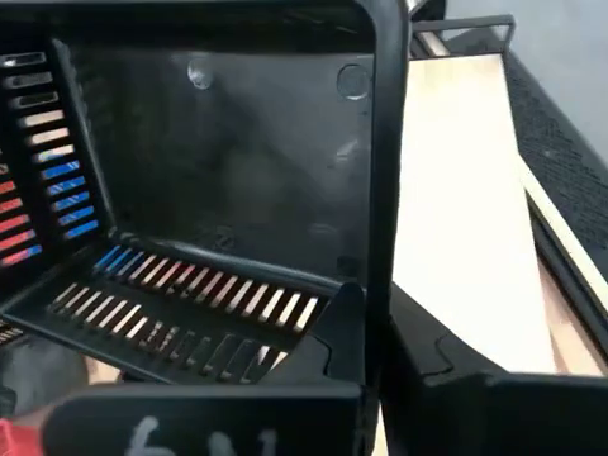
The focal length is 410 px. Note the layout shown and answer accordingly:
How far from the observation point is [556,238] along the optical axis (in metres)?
0.42

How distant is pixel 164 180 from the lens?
185 millimetres

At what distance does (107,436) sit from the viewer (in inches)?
1.38

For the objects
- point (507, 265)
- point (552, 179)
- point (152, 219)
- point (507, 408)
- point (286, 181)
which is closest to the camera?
point (507, 408)

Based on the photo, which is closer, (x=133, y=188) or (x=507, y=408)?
(x=507, y=408)

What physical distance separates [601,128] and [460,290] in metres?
1.39

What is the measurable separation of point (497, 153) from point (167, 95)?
0.25 metres

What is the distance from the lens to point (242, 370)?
0.473 feet

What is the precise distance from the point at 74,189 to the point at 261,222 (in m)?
0.09

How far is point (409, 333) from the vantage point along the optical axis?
0.07 meters

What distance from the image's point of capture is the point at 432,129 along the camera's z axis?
1.075 feet

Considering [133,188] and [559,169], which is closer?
[133,188]

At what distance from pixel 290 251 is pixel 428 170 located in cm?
18.3

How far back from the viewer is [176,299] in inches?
6.84

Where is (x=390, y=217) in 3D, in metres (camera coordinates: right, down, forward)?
(0.017, -0.002, 0.078)

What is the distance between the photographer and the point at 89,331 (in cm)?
16.2

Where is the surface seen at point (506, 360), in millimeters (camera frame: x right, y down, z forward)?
(130, 85, 258)

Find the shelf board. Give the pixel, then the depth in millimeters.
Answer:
(456, 190), 306 millimeters
